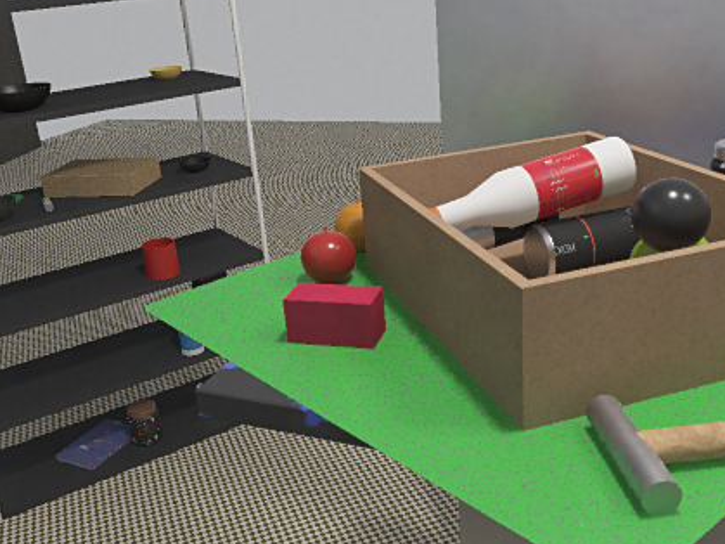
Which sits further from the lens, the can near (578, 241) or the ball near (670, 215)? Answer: the can
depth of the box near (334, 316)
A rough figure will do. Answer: approximately 79cm
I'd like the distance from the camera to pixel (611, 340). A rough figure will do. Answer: approximately 64cm
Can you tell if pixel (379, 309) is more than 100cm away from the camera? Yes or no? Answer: no
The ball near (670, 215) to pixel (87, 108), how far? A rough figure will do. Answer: approximately 138cm
